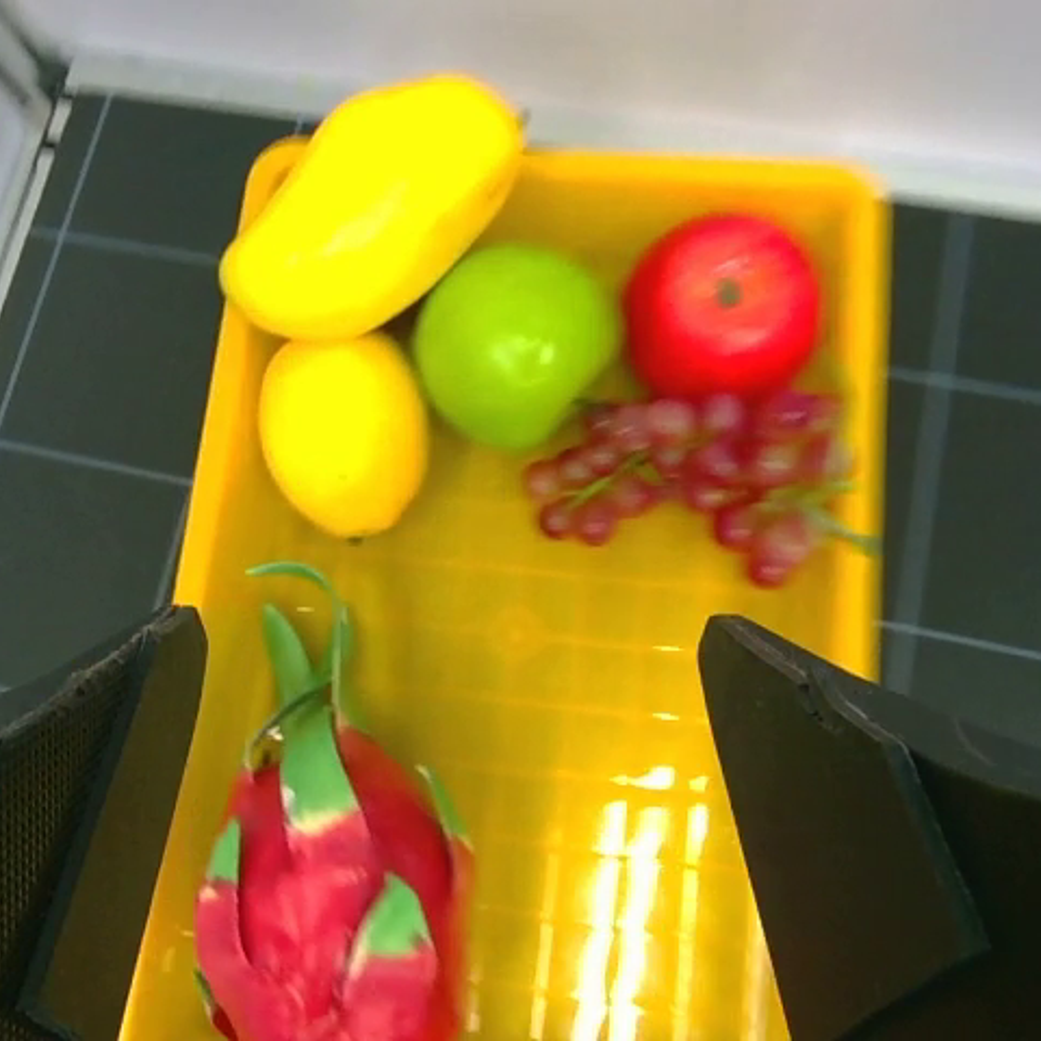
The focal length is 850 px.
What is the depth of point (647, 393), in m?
0.334
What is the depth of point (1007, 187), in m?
0.369
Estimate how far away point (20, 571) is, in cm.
38.6
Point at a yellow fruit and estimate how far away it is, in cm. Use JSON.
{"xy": [406, 172], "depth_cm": 28.4}
